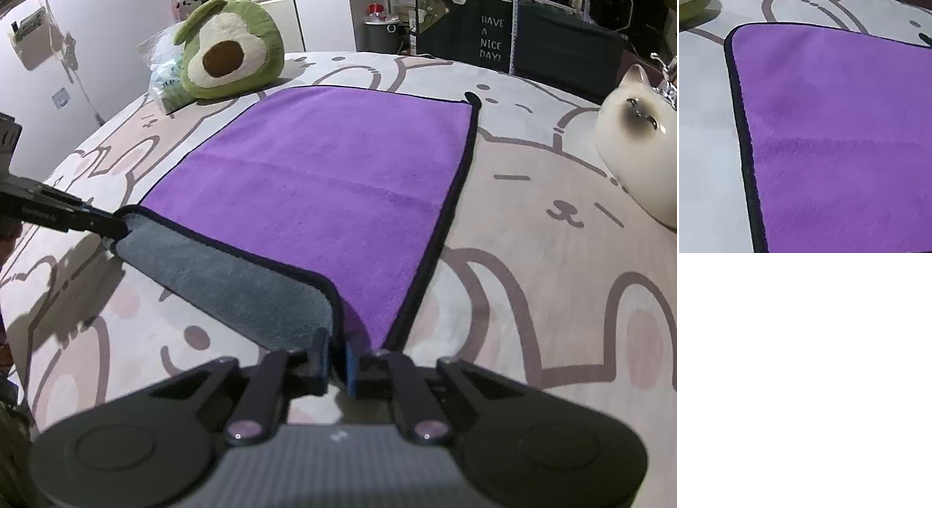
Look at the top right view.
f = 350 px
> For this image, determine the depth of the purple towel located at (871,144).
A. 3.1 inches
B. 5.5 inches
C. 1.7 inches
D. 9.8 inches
D. 9.8 inches
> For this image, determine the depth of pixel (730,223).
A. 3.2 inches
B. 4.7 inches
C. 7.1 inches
C. 7.1 inches
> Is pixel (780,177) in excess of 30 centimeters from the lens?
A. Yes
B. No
B. No
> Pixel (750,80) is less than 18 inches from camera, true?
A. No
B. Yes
B. Yes
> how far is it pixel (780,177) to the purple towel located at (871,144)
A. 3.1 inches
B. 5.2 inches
A. 3.1 inches
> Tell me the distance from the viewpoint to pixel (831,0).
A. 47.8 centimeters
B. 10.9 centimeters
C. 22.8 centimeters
A. 47.8 centimeters
